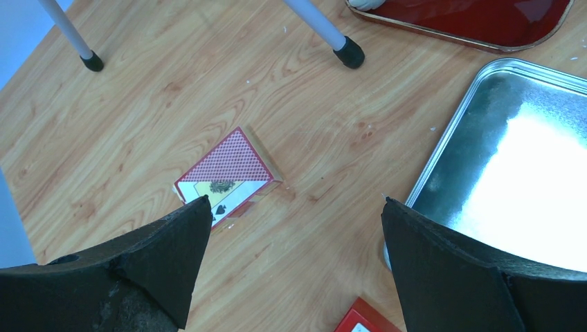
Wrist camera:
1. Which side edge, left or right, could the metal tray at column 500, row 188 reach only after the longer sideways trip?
left
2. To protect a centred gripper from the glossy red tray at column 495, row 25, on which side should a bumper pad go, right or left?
right
